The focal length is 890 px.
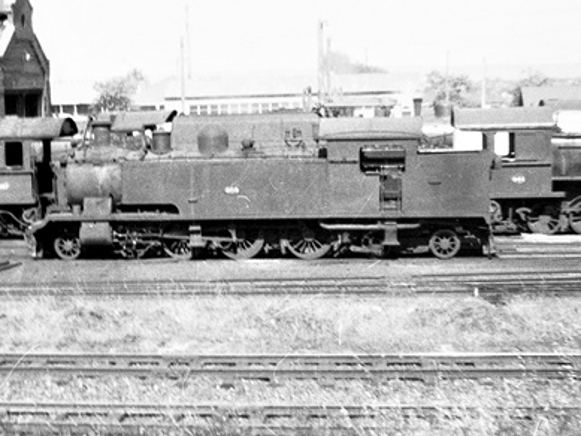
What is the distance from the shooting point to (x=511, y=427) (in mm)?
7210

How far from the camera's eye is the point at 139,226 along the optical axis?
54.7 ft

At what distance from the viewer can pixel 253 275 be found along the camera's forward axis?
586 inches

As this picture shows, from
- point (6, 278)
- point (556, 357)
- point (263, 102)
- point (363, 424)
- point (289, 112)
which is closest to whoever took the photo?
point (363, 424)

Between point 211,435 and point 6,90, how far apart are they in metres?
21.1

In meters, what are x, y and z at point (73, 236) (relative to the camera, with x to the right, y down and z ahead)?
(-4.23, 0.36, 17.16)

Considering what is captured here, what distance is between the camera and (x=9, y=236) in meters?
19.6

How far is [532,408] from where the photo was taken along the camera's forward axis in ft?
25.2

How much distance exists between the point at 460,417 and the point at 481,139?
45.6 ft

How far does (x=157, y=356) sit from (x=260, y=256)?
285 inches

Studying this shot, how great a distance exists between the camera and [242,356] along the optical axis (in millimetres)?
9644

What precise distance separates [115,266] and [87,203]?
1.60 metres

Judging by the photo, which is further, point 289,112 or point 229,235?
point 289,112

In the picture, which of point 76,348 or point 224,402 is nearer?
point 224,402

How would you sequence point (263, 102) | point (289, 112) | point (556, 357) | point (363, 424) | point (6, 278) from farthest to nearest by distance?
1. point (263, 102)
2. point (289, 112)
3. point (6, 278)
4. point (556, 357)
5. point (363, 424)

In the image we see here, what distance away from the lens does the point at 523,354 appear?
9.57m

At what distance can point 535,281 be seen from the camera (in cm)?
1383

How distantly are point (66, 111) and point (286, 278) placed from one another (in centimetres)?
2177

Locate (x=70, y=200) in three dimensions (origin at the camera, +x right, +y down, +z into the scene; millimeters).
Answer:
(-4251, -331, 17036)

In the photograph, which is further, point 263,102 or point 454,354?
point 263,102

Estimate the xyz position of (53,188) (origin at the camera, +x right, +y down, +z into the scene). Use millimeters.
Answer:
(-5191, -635, 19225)

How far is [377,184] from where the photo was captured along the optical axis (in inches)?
636

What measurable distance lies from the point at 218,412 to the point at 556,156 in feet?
46.4
